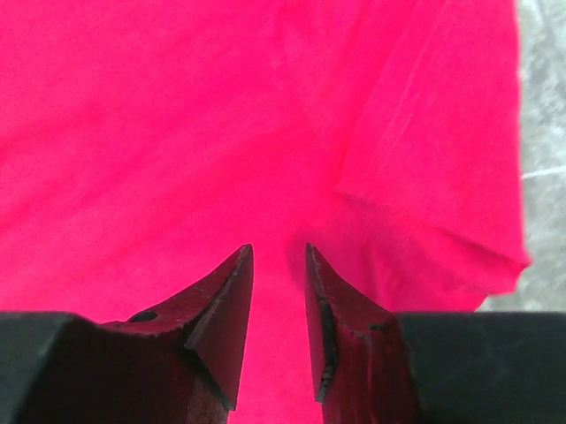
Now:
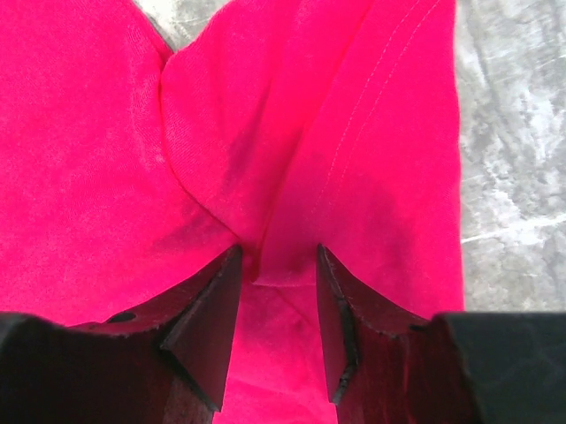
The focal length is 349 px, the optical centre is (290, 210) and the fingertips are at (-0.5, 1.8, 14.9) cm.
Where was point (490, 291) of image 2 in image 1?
[547, 235]
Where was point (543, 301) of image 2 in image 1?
out of view
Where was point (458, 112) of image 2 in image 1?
[516, 49]
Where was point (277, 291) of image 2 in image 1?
[349, 206]
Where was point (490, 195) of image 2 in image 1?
[547, 130]
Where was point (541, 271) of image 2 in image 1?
out of view
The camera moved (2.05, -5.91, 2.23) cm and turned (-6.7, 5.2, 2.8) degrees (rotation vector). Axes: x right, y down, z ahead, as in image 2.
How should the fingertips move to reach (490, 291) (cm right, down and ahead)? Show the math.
Same point in image 1: (547, 235)
Lens distortion: small
Without the rotation = (547, 235) rotated by (6.7, -5.2, -2.8) degrees = (501, 183)
Disparity in y = 183 - 291 = -108 px
Pixels from centre = 183 - 210 = -27 px
Depth = (focal length * move down - pixels from centre * move ahead) / disparity = (349 * (-5.91) - (-27) * 2.23) / (-108) = (-2062.59 - (-60.21)) / (-108) = -2002.38 / (-108) = 18.5 cm
Right of the camera = (x - centre x) * depth / focal length = (490 - 290) * 18.5 / 349 = 10.6 cm
Down from the camera = (y - centre y) * depth / focal length = (291 - 210) * 18.5 / 349 = 4.3 cm
From the fingertips = (right, down, depth) - fingertips = (10.6, 4.3, 18.5) - (-0.5, 1.8, 14.9) = (11.1, 2.5, 3.6) cm
Between the fingers? no
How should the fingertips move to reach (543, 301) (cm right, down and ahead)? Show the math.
Same point in image 1: out of view, so can't triangulate
Depth by eye ≈ 19.3 cm
Right of the camera ≈ 14.2 cm
Down from the camera ≈ 5.1 cm
From the fingertips = (right, down, depth) - fingertips = (14.2, 5.1, 19.3) - (-0.5, 1.8, 14.9) = (14.7, 3.3, 4.4) cm
Between the fingers? no
